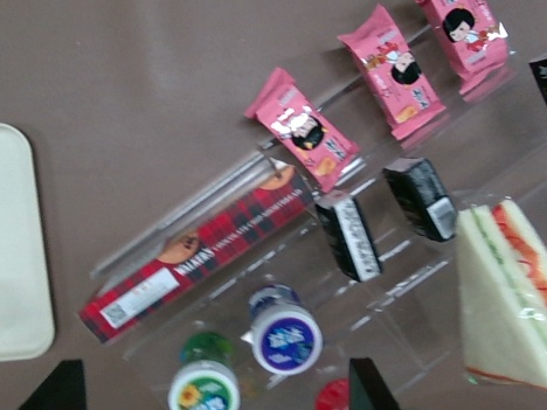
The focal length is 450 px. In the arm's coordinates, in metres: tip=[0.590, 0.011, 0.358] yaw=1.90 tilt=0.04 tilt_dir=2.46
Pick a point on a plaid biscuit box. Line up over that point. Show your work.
Plaid biscuit box: at (202, 252)
Spot straight below the gripper: (230, 238)
Gap right in the picture ≈ -0.025 m
Gap up in the picture ≈ -0.012 m
Picture right, in the arm's axes = (cos(yaw), sin(yaw)) = (cos(1.90), sin(1.90)) = (-0.323, 0.946)
Picture up, in the arm's axes = (-sin(yaw), cos(yaw)) = (-0.946, -0.323)
Move = gap right × picture right + gap up × picture up = -0.025 × (-0.323, 0.946) + (-0.012) × (-0.946, -0.323) = (0.019, -0.020) m
New position = tip + move = (0.590, 0.011) + (0.019, -0.020) = (0.609, -0.009) m
Distance to move = √(0.019² + (-0.020)²) = 0.028 m
Lined up to begin with (within 0.02 m)? 0.028 ≥ 0.02, so no
